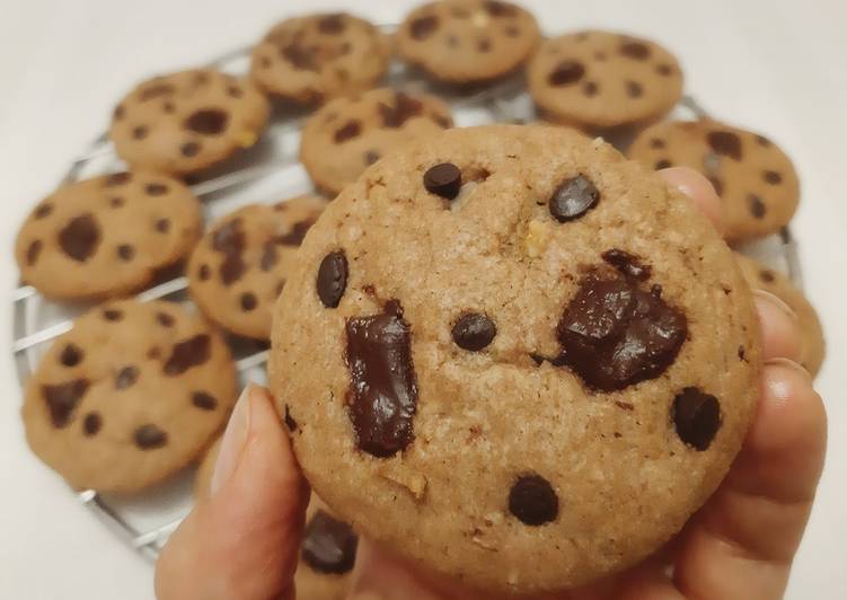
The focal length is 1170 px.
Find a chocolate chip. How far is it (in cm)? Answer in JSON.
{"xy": [381, 381], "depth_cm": 15.6}
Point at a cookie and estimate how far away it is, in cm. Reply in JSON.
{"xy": [513, 355], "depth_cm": 15.5}
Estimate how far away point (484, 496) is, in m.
0.154
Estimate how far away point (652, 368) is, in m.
0.153
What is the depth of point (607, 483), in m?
0.152
